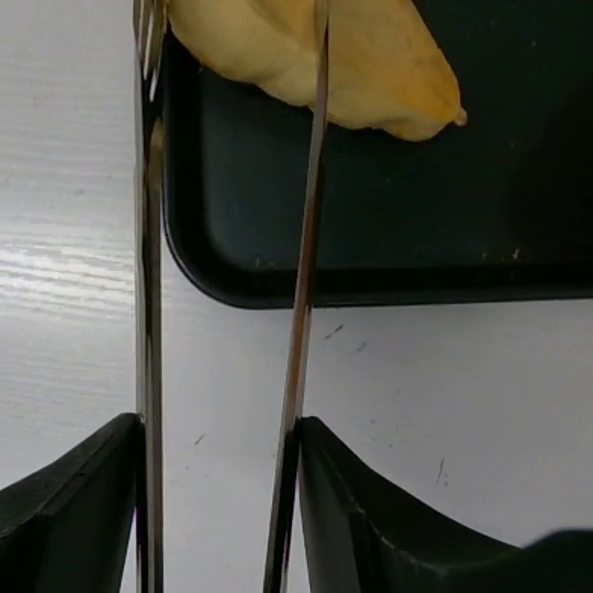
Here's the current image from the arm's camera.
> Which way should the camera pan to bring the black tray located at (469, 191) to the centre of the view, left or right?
right
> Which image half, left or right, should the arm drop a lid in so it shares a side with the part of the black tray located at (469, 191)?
right
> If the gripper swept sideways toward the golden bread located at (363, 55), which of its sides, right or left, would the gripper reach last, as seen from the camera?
right
